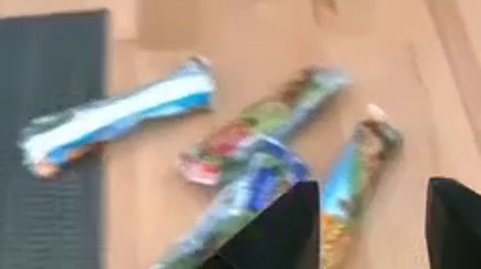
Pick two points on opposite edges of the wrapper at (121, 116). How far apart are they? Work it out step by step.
Actual size ~ 13.3 cm
Edge pixels: (23, 155), (212, 82)
Size in the image = sqrt((212 - 23)**2 + (155 - 82)**2) = 203 px
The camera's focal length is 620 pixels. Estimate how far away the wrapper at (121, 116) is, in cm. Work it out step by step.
Distance from the camera = focal length * actual size / size in the image = 620 * 13.3 / 203 = 40.6 cm
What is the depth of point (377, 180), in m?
0.400
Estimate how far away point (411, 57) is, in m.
0.479
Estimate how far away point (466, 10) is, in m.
0.511
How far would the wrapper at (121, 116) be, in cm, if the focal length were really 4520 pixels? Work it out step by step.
Distance from the camera = focal length * actual size / size in the image = 4520 * 13.3 / 203 = 296.1 cm
